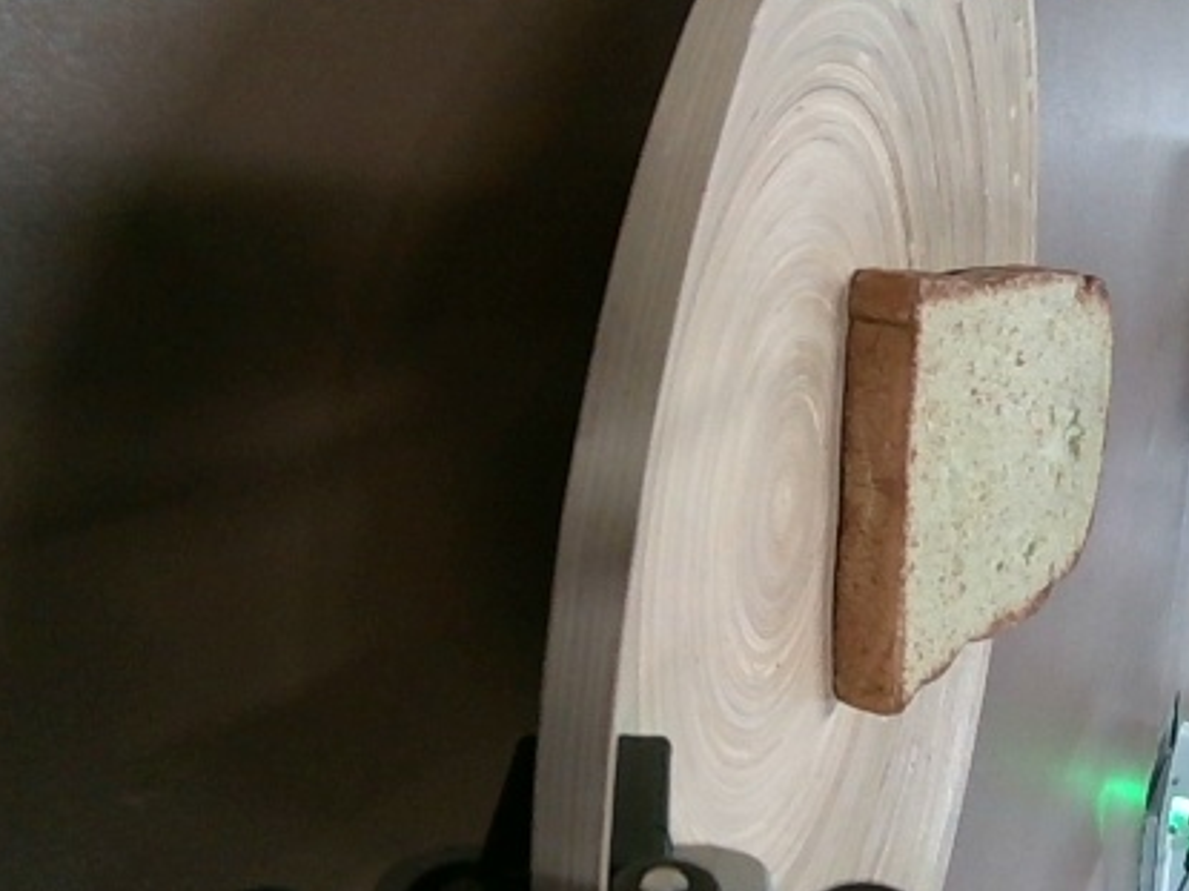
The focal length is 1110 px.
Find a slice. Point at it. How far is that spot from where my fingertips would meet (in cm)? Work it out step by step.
Where the fingertips would meet: pixel (592, 801), depth ≈ 16.4 cm
Slice: pixel (975, 471), depth ≈ 30.4 cm
Forward = object depth - fingertip depth = 30.4 - 16.4 = 14.0 cm
Right of the fingertips ≈ 9.6 cm
Down from the fingertips ≈ -3.8 cm
Straight-line distance = √(forward² + right² + down²) = √(14.0² + 9.6² + (-3.8)²) = 17.4 cm
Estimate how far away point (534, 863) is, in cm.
12.2
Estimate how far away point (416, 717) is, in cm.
18.8
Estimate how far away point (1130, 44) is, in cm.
63.1
